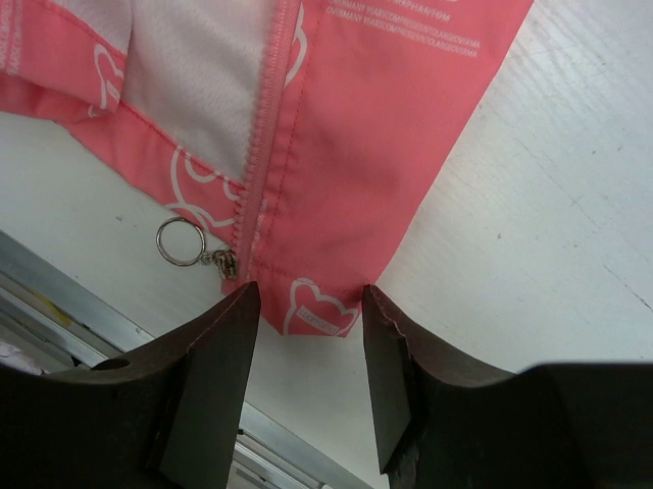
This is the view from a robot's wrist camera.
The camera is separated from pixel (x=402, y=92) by 13.7 cm.
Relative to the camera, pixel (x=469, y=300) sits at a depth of 18.0 cm.
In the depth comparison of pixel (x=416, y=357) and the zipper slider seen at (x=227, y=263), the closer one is pixel (x=416, y=357).
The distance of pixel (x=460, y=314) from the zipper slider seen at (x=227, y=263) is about 10.7 cm.
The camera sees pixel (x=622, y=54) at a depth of 15.3 cm.
